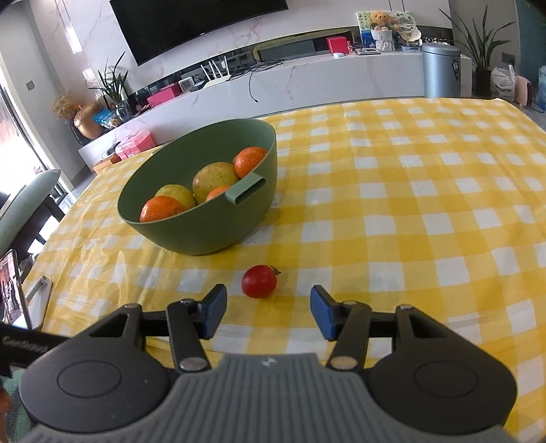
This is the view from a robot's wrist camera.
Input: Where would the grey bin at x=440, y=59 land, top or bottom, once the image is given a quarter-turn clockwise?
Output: bottom
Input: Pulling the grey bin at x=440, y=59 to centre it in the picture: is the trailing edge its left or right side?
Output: right
